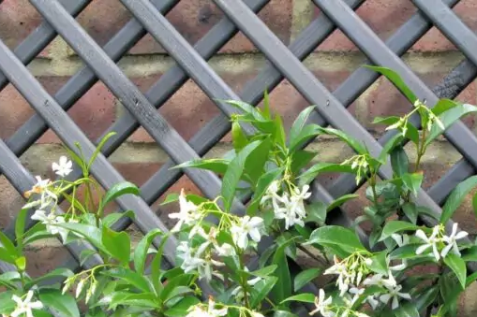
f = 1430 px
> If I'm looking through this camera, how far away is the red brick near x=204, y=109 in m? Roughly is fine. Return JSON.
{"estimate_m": 1.4}
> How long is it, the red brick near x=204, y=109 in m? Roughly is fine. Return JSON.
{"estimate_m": 0.2}
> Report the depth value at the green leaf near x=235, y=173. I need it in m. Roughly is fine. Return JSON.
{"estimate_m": 1.2}
